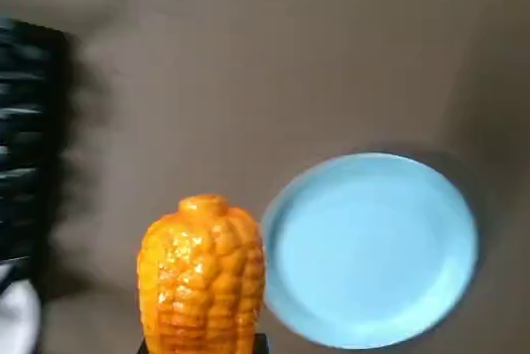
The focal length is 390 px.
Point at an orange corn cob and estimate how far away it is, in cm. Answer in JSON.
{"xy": [201, 266], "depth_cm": 10.6}
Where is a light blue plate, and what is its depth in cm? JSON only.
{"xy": [371, 234], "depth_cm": 35.0}
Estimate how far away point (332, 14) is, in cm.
30.0
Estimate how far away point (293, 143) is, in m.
0.333
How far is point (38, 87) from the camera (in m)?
0.306
